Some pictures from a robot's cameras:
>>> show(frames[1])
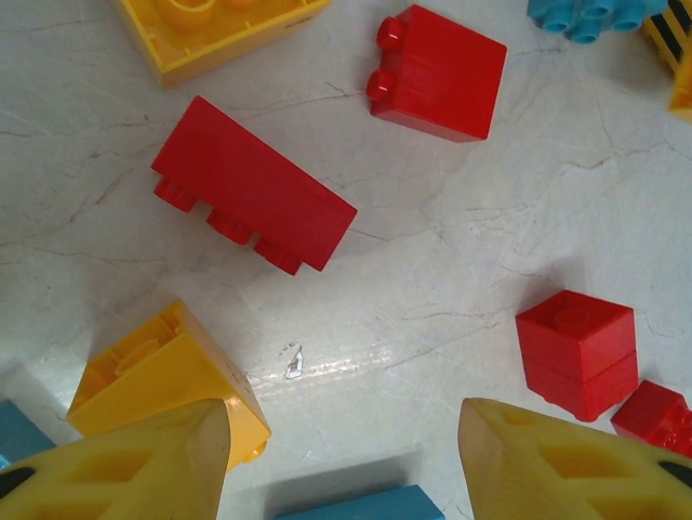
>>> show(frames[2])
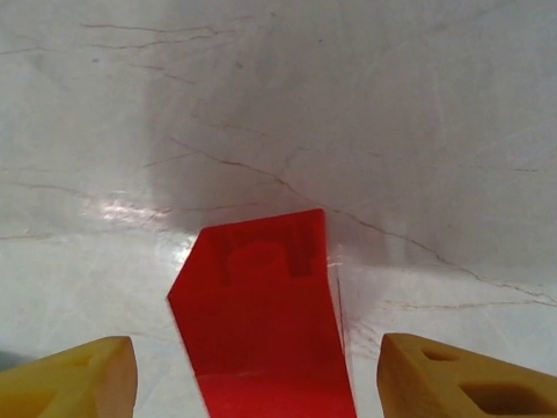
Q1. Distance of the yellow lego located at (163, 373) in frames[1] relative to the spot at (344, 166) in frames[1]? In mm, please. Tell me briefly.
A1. Around 84 mm, point to point.

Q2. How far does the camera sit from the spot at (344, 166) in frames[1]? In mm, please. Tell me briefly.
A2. Depth: 142 mm.

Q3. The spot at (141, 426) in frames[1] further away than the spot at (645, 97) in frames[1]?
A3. nope

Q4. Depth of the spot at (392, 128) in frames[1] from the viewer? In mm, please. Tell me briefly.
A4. Approximately 146 mm.

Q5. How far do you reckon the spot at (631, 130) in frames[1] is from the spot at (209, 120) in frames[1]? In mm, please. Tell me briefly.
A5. Approximately 193 mm.

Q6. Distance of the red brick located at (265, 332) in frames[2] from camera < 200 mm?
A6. yep

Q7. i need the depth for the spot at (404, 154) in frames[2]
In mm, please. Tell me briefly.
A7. Depth: 105 mm.

